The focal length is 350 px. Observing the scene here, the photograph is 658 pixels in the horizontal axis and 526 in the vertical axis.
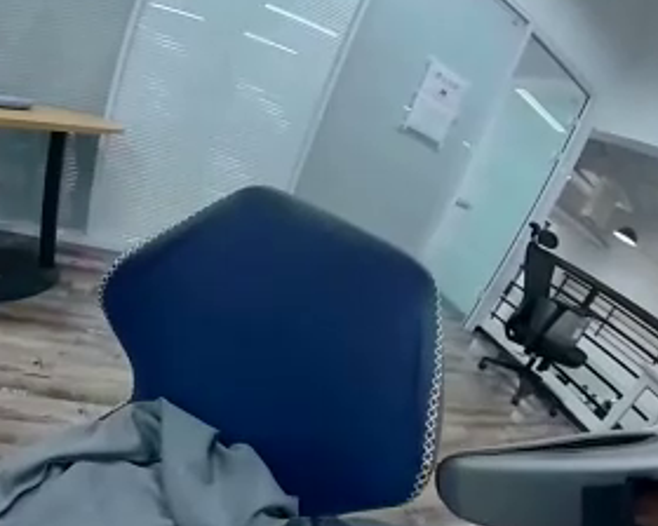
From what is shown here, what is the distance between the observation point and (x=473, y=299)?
318.1cm

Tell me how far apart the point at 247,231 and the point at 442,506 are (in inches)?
46.93

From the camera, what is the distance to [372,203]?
2396mm

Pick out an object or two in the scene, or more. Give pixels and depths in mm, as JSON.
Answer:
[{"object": "garment", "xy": [90, 489], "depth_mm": 265}]

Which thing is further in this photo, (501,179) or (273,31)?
(501,179)

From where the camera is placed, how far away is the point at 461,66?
2.206 metres

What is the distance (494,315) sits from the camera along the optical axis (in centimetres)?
322.2

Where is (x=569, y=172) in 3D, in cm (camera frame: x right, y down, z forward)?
(205.0, -85.8, 281.7)

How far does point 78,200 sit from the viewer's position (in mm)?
1771

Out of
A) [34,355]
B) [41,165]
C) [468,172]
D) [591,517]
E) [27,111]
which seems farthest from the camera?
[468,172]

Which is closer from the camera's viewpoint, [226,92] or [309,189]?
[226,92]

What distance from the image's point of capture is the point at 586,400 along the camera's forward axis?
222.5 cm

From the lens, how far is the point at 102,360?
3.559 feet

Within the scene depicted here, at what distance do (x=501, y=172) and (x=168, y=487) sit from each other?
10.214 feet

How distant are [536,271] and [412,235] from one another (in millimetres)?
923

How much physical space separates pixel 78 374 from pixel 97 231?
1167 mm

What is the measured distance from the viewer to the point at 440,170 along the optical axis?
2.459 metres

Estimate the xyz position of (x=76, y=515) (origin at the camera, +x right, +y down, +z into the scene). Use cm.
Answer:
(-23.9, 22.4, 22.8)
